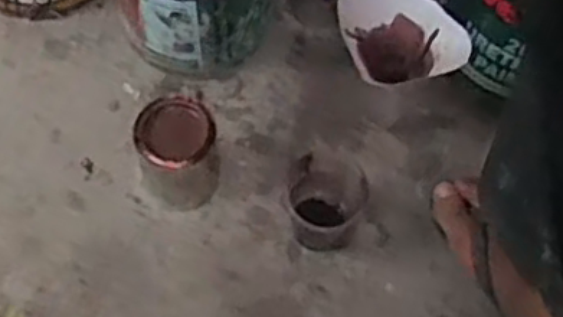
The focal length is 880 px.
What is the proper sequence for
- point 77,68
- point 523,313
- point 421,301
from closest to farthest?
point 523,313, point 421,301, point 77,68

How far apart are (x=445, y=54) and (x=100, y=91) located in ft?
1.203

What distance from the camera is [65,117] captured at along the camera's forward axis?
0.927 meters

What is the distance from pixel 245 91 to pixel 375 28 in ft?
0.534

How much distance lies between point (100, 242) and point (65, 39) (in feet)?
0.765

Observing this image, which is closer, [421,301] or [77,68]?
[421,301]

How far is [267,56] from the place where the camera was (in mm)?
959

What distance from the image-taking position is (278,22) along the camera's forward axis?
39.21 inches

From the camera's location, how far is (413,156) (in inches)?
37.23

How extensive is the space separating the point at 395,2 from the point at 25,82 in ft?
1.312

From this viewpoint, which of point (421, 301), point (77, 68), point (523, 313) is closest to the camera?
point (523, 313)

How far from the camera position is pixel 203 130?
805mm

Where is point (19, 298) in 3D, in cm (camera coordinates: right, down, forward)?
(-24.4, 13.0, 84.6)

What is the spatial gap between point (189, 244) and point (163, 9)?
22.9 cm

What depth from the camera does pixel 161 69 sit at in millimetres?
938

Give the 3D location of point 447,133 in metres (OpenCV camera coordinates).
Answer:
(0.184, -0.028, 0.969)

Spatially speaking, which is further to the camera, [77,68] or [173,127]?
[77,68]

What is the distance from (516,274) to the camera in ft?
2.533

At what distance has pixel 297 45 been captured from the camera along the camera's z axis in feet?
3.159

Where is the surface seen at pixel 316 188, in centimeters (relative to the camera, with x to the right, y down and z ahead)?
(3.4, 2.8, 85.1)

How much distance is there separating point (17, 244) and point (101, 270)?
0.085 m

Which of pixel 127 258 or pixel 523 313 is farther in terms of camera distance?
pixel 127 258

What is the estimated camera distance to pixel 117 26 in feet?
3.132
